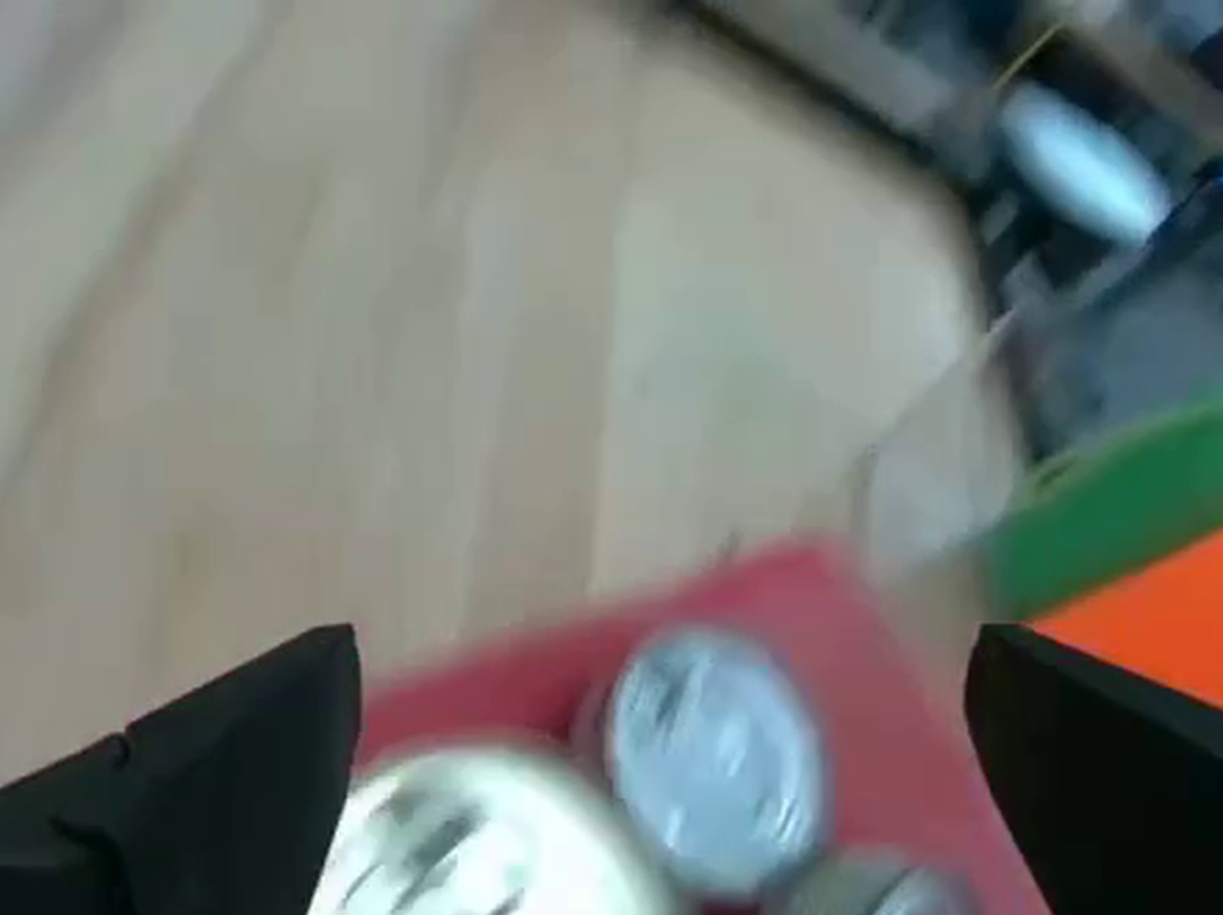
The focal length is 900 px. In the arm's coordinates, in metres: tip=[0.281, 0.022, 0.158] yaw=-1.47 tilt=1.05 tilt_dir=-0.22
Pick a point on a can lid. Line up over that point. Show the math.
Can lid: pixel (714, 744)
Spot straight below the gripper: (307, 898)
Offset right in the image ≈ 0.111 m
Offset up in the image ≈ 0.050 m
Image right, in the arm's axes = (cos(yaw), sin(yaw)) = (cos(-1.47), sin(-1.47)) = (0.101, -0.995)
Image up, in the arm's axes = (-sin(yaw), cos(yaw)) = (0.995, 0.101)
Move = offset right * image right + offset up * image up = 0.111 * (0.101, -0.995) + 0.050 * (0.995, 0.101) = (0.061, -0.105) m
Goal = tip + move = (0.281, 0.022) + (0.061, -0.105) = (0.342, -0.083) m
Length of the move = sqrt(0.061^2 + (-0.105)^2) = 0.121 m
Lined up to begin with (within 0.02 m)? 0.121 >= 0.02, so no
